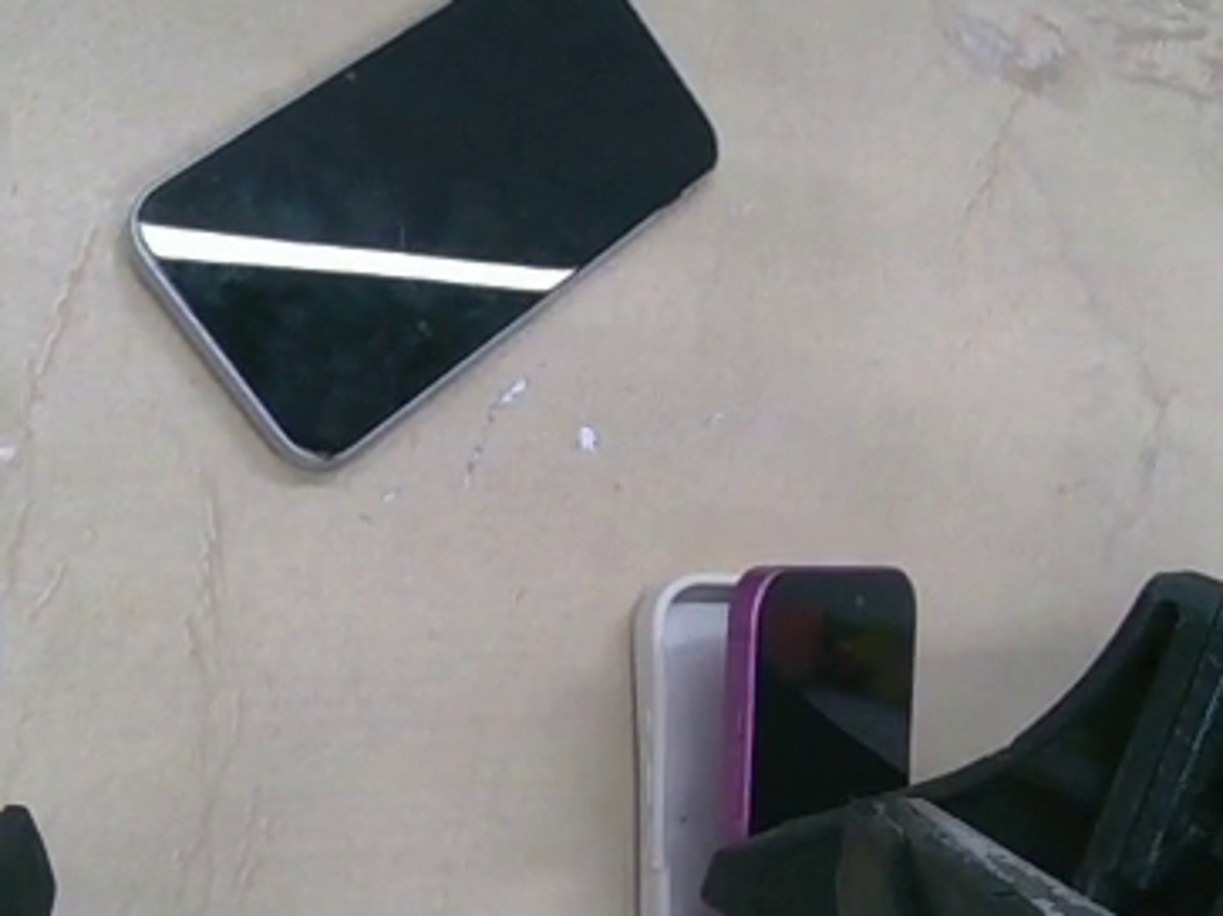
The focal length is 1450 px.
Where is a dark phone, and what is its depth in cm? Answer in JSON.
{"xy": [379, 230], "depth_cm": 32.7}
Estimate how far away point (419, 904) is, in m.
0.324
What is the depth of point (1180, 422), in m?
0.438
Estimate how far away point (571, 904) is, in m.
0.340
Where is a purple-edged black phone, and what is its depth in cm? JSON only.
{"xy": [823, 624], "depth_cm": 32.2}
